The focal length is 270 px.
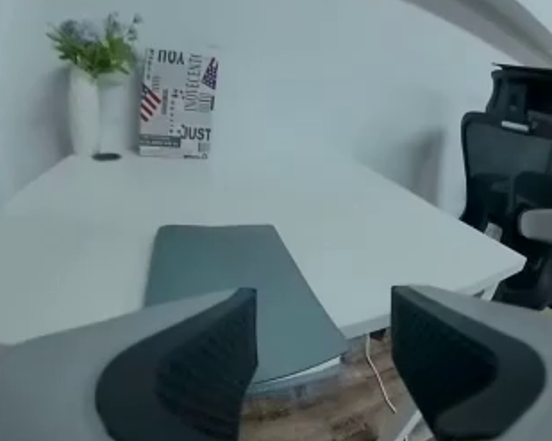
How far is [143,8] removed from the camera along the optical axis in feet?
1.668

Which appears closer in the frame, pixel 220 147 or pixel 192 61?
pixel 192 61

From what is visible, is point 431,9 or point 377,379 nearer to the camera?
point 431,9

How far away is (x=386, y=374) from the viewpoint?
0.972m

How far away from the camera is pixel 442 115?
0.856 meters

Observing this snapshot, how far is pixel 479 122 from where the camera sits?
0.725 meters

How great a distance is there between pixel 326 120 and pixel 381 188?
284 mm

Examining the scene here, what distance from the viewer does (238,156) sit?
74.3 centimetres

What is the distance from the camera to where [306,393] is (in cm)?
91.6

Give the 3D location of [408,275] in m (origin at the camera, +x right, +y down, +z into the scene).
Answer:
(0.162, 0.075, 0.318)

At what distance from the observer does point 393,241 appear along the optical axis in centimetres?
39.3

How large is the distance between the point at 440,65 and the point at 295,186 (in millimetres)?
757

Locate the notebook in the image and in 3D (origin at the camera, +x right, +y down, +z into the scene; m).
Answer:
[225, 265], at (-0.055, 0.049, 0.304)

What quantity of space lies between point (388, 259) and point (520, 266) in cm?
25.4

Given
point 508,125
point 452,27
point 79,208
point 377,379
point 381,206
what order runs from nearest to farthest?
point 79,208 < point 381,206 < point 508,125 < point 452,27 < point 377,379

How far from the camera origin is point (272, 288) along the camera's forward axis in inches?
10.91

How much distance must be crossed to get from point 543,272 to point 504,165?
385mm

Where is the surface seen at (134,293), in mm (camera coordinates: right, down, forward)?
(-132, 72, 251)
